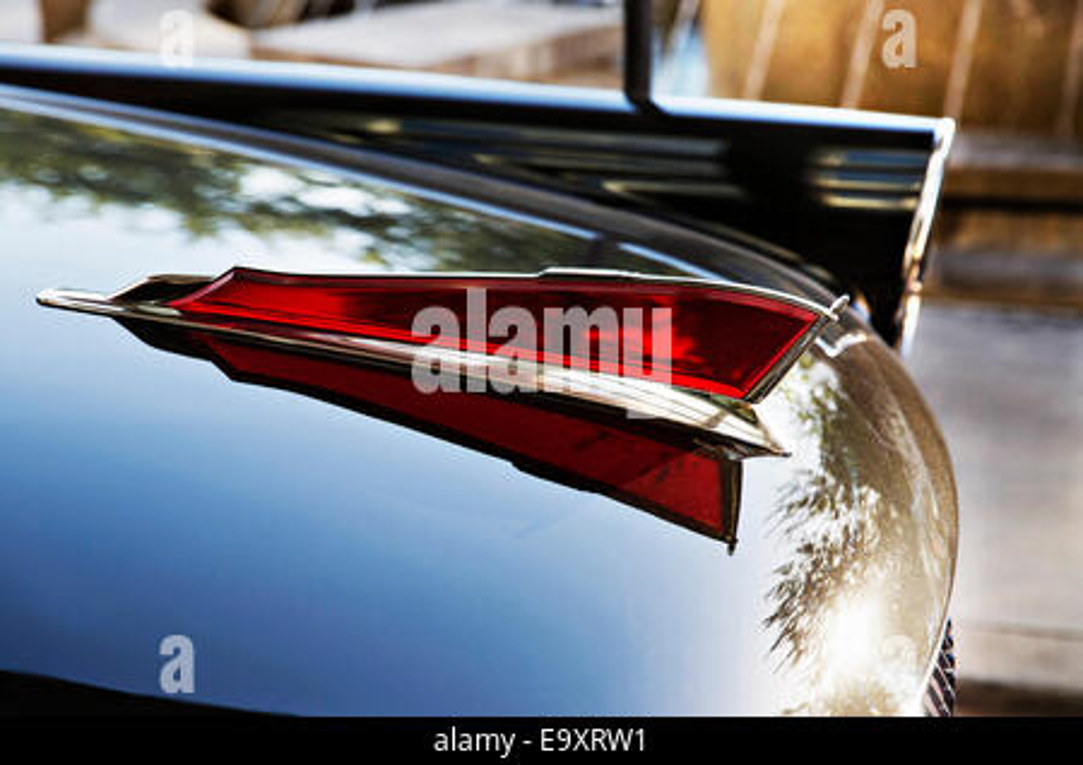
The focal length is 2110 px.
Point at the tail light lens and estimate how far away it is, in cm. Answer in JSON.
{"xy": [593, 342], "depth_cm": 72.5}
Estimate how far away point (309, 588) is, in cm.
63.8
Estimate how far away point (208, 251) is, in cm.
82.4
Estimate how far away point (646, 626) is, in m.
0.641
